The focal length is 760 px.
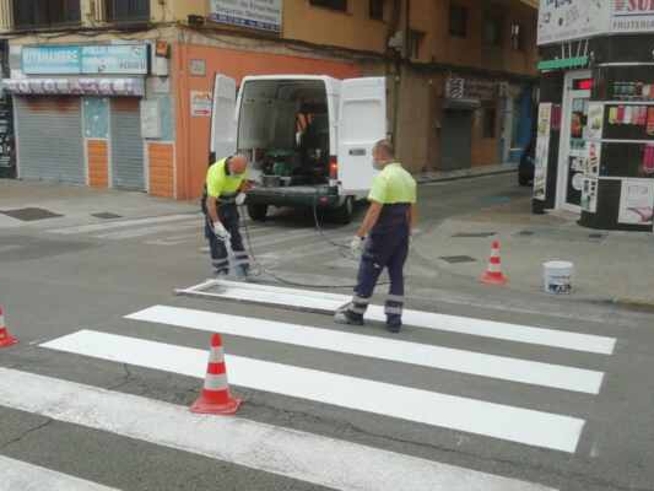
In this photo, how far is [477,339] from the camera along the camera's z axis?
7.03 meters

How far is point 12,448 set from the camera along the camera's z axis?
4603mm

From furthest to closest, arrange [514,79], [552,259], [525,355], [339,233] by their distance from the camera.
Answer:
[514,79] → [339,233] → [552,259] → [525,355]

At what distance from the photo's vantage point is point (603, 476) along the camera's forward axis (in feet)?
14.2

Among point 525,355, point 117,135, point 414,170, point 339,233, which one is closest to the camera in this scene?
point 525,355

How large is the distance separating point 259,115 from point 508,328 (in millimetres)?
9252

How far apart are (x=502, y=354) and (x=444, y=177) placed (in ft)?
67.9

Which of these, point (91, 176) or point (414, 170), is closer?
point (91, 176)

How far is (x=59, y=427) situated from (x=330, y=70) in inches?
754

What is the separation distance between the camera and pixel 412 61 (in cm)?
2647

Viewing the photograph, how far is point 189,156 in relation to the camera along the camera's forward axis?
17.8 metres

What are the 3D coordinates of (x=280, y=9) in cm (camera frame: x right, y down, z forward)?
(-123, -622, 2007)

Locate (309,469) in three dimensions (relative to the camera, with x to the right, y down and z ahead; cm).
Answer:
(-10, 128, 435)

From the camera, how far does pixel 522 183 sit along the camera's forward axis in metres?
23.6

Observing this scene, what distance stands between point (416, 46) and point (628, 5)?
48.5 ft

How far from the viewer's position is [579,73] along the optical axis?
14317 millimetres

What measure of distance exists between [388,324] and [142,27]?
12.6 m

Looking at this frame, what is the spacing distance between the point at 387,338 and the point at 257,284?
255 cm

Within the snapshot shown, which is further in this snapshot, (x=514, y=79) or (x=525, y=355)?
(x=514, y=79)

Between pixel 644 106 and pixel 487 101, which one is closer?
pixel 644 106

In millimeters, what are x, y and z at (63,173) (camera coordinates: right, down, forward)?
(-6864, -1868, 19874)

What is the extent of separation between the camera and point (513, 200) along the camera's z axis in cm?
1918

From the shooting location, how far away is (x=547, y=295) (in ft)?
28.9
